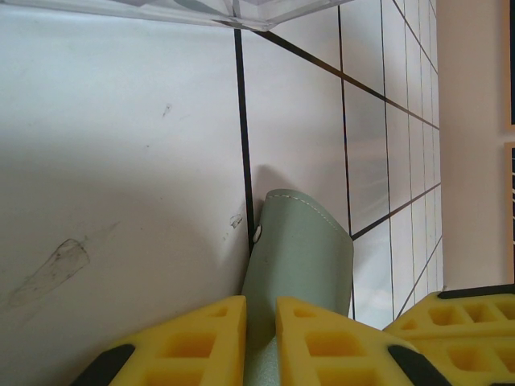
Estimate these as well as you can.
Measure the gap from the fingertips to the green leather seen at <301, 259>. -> 2.4 centimeters.
